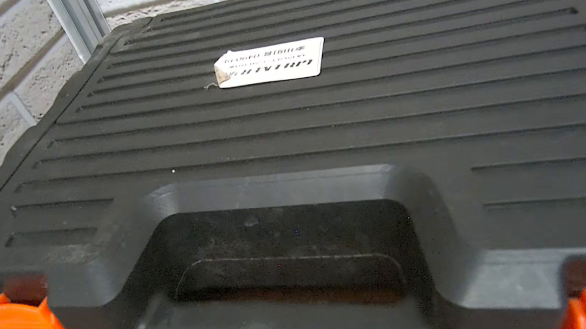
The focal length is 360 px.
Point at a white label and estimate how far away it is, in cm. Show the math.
Location: (280, 62)
Endpoints: (215, 72), (321, 55)
Apparent size = √((321 - 215)² + (72 - 55)²) = 107 px
True size ≈ 6.3 cm
Depth = focal length × true size / apparent size = 360 × 6.3 / 107 = 21.2 cm
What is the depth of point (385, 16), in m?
0.218
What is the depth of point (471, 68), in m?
0.168
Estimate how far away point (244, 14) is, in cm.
27.4
